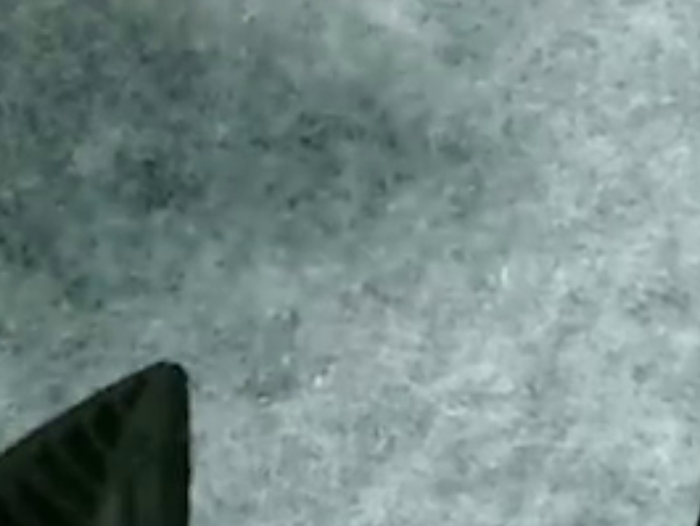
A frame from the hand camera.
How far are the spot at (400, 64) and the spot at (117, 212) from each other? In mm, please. 44 millimetres
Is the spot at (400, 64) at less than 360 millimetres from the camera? Yes
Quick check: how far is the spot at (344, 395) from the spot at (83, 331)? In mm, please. 36 millimetres
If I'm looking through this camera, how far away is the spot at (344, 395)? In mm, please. 161 millimetres
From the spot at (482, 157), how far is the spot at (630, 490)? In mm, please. 49 millimetres
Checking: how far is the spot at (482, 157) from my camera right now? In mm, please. 164 millimetres
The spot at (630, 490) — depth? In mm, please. 166 millimetres
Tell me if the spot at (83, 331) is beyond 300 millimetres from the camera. No
